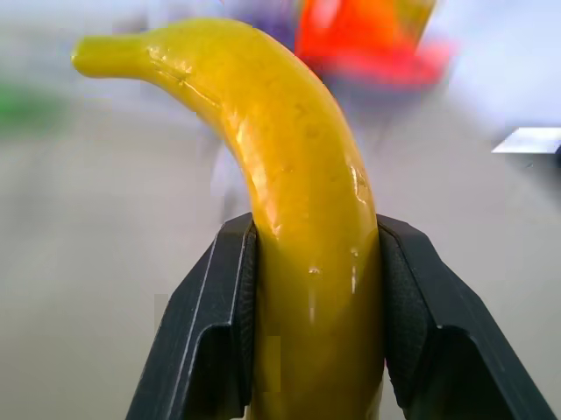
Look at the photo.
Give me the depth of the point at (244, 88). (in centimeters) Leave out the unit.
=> 8.5
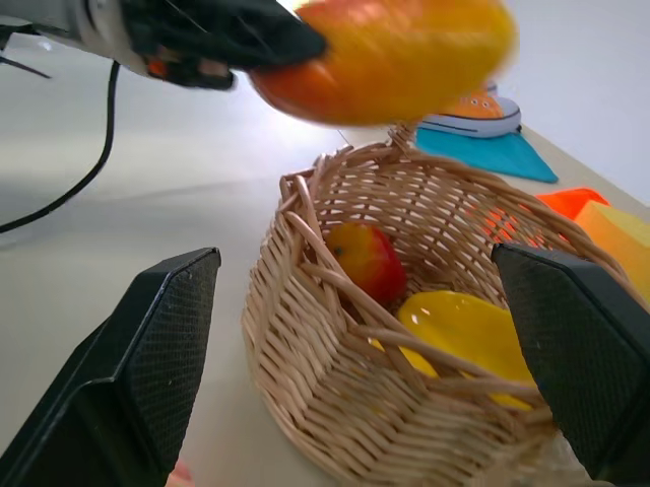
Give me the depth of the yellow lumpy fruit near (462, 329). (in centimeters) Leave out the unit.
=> 21.2
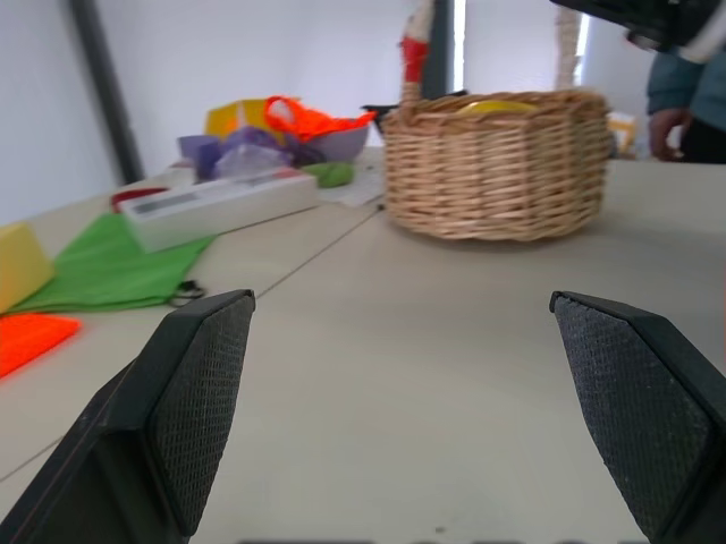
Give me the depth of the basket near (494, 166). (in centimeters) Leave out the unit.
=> 33.3
